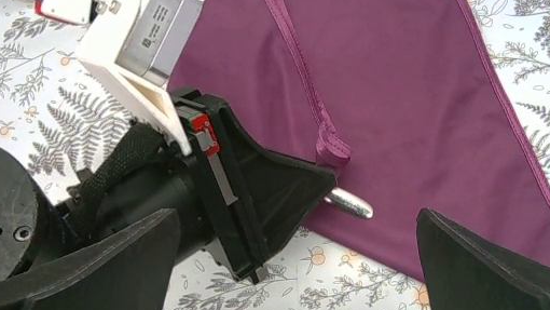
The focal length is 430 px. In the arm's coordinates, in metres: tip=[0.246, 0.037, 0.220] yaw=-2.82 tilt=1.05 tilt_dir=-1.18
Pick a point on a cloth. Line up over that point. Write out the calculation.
Cloth: pixel (35, 104)
Spot straight below the gripper: (331, 231)
Error right in the image ≈ -0.281 m
Error up in the image ≈ 0.121 m
Image right, in the arm's axes = (cos(yaw), sin(yaw)) = (cos(-2.82), sin(-2.82)) = (-0.949, -0.316)
Image up, in the arm's axes = (-sin(yaw), cos(yaw)) = (0.316, -0.949)
Move = error right * image right + error up * image up = -0.281 * (-0.949, -0.316) + 0.121 * (0.316, -0.949) = (0.305, -0.026) m
New position = tip + move = (0.246, 0.037) + (0.305, -0.026) = (0.551, 0.011) m
Distance to move = sqrt(0.305^2 + (-0.026)^2) = 0.306 m
Lined up to begin with (within 0.02 m)? 0.306 >= 0.02, so no
